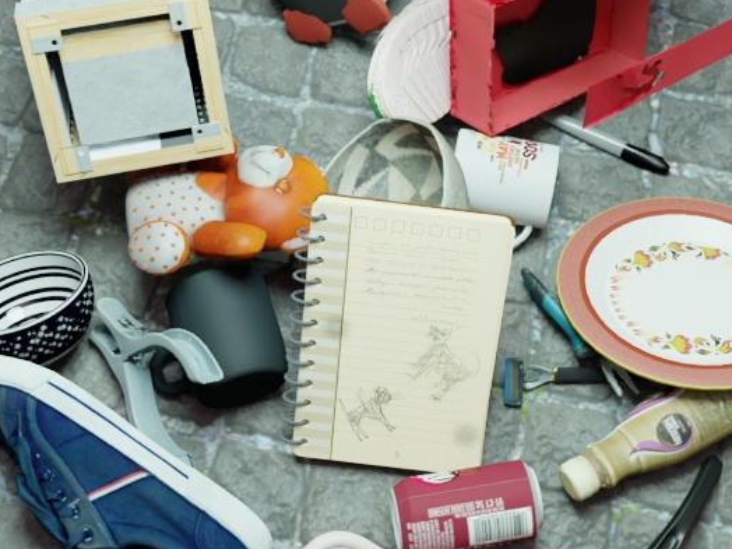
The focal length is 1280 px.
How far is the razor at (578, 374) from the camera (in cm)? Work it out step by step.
Edges: (501, 384), (655, 385)
True size across the line of sight ≈ 13.1 cm
Apparent size = √((655 − 501)² + (385 − 384)²) = 154 px
Distance = focal length × true size / apparent size = 1280 × 13.1 / 154 = 108.9 cm
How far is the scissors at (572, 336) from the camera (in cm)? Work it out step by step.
Edges: (520, 271), (635, 395)
True size across the line of sight ≈ 14.6 cm
Apparent size = √((635 − 520)² + (395 − 271)²) = 169 px
Distance = focal length × true size / apparent size = 1280 × 14.6 / 169 = 110.6 cm
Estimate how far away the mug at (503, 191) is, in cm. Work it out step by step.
Edges: (514, 138), (515, 247)
True size across the line of sight ≈ 9.8 cm
Apparent size = √((515 − 514)² + (247 − 138)²) = 109 px
Distance = focal length × true size / apparent size = 1280 × 9.8 / 109 = 115.1 cm
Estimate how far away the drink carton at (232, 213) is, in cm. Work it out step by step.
Edges: (176, 220), (304, 220)
True size across the line of sight ≈ 11.3 cm
Apparent size = 304 − 176 = 128 px
Distance = focal length × true size / apparent size = 1280 × 11.3 / 128 = 113.0 cm
